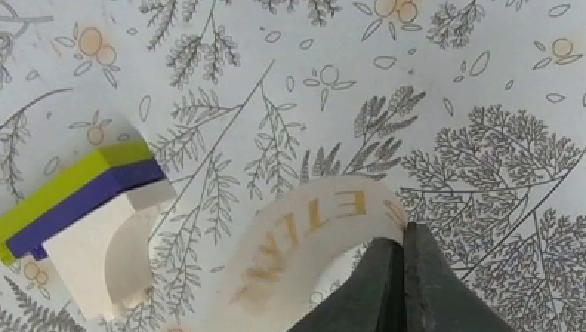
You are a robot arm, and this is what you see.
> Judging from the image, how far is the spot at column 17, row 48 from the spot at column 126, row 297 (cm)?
12.7 cm.
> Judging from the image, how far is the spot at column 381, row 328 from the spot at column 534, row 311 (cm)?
18.8 cm.
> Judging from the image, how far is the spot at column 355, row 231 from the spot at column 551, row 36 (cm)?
11.3 cm.
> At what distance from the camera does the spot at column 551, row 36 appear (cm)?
23.1 cm.
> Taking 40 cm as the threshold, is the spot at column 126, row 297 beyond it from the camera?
No.
